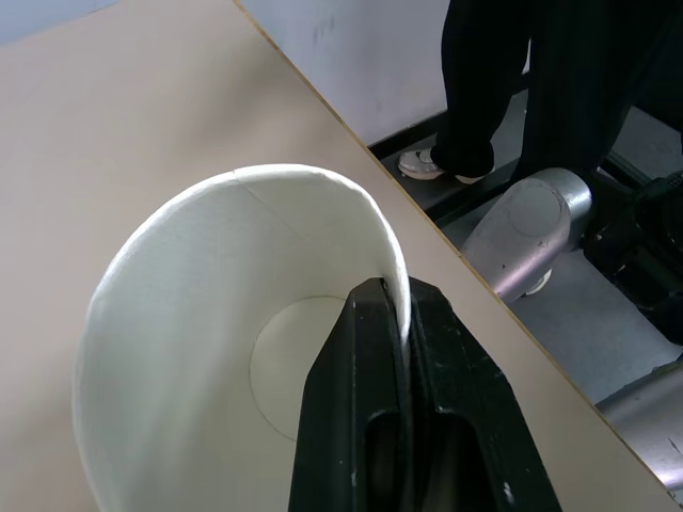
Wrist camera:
closest between the surface at x=178, y=214 and the surface at x=329, y=107: The surface at x=178, y=214
the surface at x=432, y=397 camera distance: 0.060 m
farther of the surface at x=498, y=373 and the surface at x=561, y=205: The surface at x=561, y=205
the surface at x=629, y=276 z distance from camera: 0.372 m
true distance the surface at x=527, y=191 to the surface at x=561, y=205: 0.037 m
